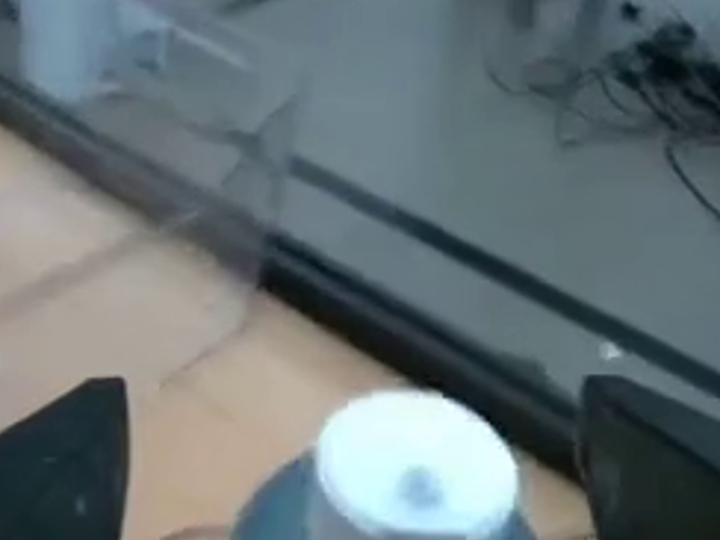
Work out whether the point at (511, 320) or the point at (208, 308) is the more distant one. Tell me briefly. That would be the point at (511, 320).
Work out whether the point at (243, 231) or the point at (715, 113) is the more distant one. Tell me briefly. That would be the point at (715, 113).
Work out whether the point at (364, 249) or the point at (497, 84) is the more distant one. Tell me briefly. That would be the point at (497, 84).
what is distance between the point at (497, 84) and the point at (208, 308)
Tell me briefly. About 218 cm.
